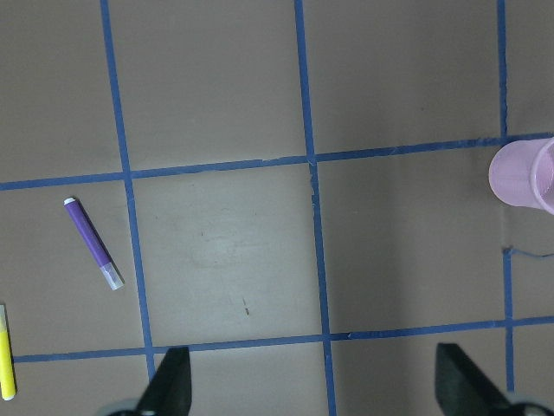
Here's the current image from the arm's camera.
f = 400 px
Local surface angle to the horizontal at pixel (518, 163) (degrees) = 89
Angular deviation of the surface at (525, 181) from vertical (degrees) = 3
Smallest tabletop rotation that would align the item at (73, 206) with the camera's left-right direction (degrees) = 64
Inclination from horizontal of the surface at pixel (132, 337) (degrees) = 0
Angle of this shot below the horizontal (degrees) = 83
